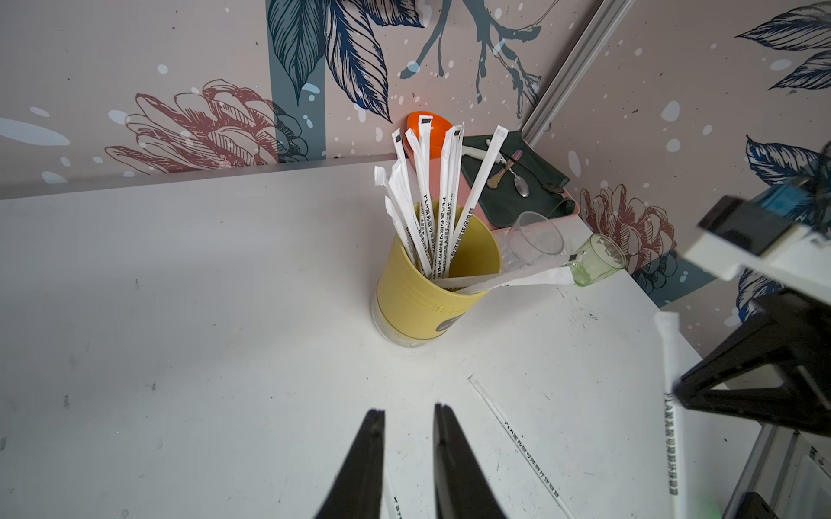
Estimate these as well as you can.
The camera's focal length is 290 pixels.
gripper lateral delta to the yellow cup at column 417, row 309	right by 7mm
the yellow cup at column 417, row 309 forward offset from the gripper tips along the gripper's pointing direction	182mm
